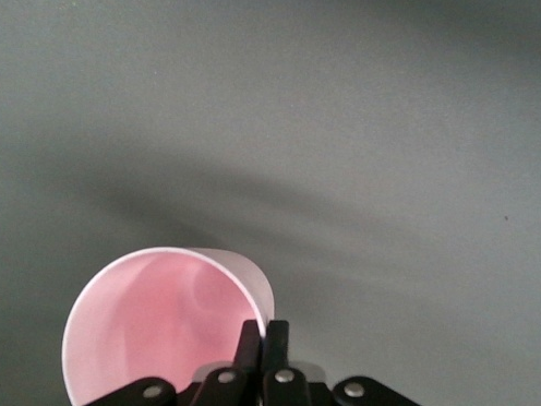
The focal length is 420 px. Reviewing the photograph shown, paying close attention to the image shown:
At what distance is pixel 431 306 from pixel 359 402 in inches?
8.57

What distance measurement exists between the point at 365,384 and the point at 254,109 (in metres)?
0.208

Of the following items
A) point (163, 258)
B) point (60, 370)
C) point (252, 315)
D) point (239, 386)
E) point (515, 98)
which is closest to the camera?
point (239, 386)

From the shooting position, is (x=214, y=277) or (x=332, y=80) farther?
(x=332, y=80)

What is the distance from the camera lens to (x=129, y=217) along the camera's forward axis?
11.89 inches

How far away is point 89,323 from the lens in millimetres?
156

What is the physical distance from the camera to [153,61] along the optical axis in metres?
0.282

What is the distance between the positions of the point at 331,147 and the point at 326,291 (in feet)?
0.337

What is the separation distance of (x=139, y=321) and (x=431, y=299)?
20.7cm

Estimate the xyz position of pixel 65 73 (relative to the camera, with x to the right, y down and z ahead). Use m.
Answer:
(-0.138, -0.087, 0.287)

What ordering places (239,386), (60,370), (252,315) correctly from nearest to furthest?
(239,386), (252,315), (60,370)

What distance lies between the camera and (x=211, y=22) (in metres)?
0.276

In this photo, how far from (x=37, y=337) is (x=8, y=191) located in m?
0.112

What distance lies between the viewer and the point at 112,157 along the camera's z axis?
0.295 metres

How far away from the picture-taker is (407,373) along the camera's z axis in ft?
1.014

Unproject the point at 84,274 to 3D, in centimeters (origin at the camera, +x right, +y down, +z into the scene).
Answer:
(-13.6, 5.2, 31.2)

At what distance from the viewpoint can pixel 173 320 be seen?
0.685 feet

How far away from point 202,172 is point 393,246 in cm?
14.2

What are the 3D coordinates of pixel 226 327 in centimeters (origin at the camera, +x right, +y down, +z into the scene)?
(-2.3, 6.6, 22.3)

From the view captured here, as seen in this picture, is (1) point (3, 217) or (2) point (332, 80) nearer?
(2) point (332, 80)

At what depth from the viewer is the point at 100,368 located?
15.9 cm

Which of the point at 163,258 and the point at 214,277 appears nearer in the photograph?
the point at 163,258

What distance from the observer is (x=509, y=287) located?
294 millimetres
